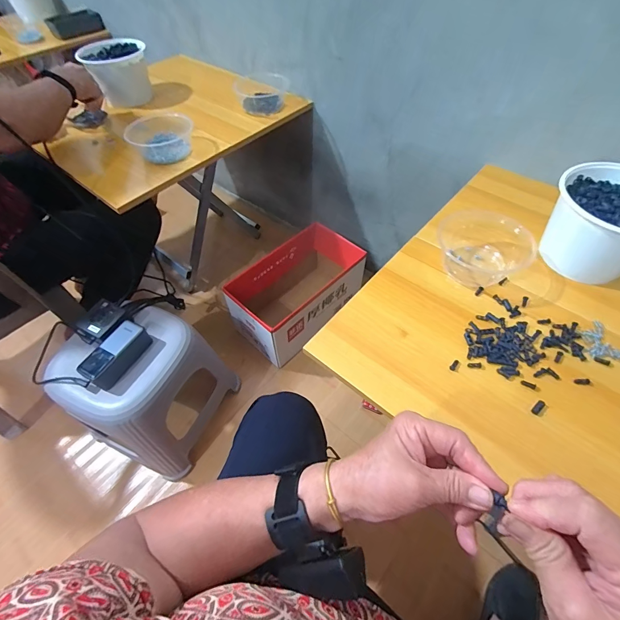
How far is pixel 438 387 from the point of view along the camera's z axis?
16.44 inches

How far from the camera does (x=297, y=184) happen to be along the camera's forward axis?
1.174 metres

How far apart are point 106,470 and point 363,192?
97.3 centimetres

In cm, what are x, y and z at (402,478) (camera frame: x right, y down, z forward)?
(6.2, 11.4, 22.9)

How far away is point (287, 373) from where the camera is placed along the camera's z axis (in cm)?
94.3

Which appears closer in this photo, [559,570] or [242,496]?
[559,570]

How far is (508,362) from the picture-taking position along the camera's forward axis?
1.409 ft

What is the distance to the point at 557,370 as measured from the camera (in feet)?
1.383

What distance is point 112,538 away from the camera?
26.7 cm

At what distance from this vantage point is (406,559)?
70.1cm

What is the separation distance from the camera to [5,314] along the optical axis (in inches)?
28.07

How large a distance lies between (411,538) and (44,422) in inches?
36.15

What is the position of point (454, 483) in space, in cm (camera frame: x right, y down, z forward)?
(9.7, 11.7, 22.8)

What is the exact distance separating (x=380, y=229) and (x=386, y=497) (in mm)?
848

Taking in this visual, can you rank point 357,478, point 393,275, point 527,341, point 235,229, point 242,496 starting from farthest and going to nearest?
point 235,229 > point 393,275 > point 527,341 > point 242,496 > point 357,478

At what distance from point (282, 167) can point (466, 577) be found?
1184 mm

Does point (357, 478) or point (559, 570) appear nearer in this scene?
point (559, 570)

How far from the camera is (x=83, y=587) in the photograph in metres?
0.193

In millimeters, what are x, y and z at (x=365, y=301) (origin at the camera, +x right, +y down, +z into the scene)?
(82, -12, 498)

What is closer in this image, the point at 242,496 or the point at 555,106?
the point at 242,496

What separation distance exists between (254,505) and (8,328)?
2.422 ft

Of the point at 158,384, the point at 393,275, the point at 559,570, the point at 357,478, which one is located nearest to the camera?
the point at 559,570

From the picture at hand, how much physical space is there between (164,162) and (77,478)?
746 mm
